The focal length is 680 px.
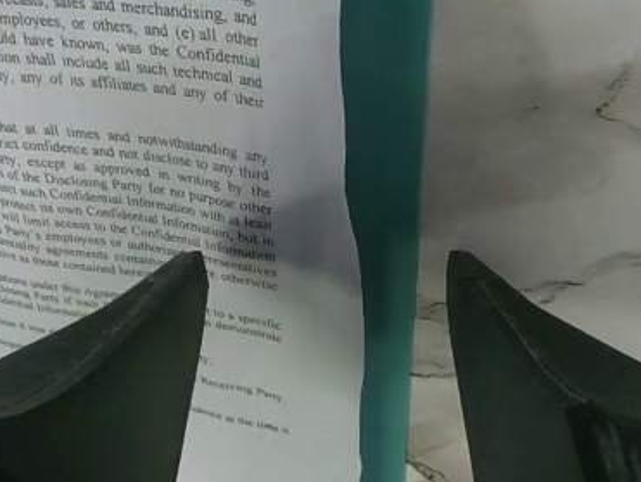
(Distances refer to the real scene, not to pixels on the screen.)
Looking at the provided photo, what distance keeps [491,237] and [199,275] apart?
6.2 cm

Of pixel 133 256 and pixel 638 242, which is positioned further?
pixel 133 256

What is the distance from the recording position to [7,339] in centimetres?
21.7

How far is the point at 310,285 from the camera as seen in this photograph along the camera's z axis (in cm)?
16.7

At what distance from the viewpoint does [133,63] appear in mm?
146

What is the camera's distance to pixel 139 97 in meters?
0.15

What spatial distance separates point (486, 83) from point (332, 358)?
86 millimetres

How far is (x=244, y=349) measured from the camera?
187 mm

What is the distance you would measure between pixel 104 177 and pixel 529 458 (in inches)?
4.78

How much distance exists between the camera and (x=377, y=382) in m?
0.18

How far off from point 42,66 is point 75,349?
0.09 m

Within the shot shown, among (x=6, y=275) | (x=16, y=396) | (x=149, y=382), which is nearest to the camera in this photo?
(x=16, y=396)

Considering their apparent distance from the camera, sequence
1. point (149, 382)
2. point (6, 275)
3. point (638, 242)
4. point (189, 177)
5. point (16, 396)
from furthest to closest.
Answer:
point (6, 275) > point (189, 177) > point (638, 242) > point (149, 382) > point (16, 396)

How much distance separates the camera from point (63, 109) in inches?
6.26

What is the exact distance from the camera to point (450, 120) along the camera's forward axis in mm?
131

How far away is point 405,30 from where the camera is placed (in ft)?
0.40

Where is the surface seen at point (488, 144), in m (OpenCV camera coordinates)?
(0.033, -0.019, 0.131)

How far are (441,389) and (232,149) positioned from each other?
8.0cm

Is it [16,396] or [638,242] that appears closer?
[16,396]

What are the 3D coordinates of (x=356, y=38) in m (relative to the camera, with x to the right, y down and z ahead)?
(0.007, -0.039, 0.127)

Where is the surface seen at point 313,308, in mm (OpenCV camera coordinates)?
(-2, 16, 171)

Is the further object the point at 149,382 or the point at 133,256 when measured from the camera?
the point at 133,256

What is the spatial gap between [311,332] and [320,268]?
0.069 ft
